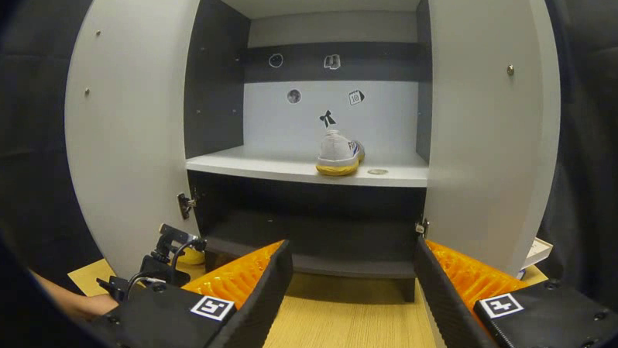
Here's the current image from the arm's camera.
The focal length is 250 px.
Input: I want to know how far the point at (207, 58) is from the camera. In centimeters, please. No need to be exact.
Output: 48cm
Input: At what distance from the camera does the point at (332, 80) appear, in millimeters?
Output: 605mm
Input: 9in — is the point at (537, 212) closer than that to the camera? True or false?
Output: true
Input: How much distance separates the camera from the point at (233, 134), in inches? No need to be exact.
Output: 26in
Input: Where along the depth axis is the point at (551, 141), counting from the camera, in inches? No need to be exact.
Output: 3in
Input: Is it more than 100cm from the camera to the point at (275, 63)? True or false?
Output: false
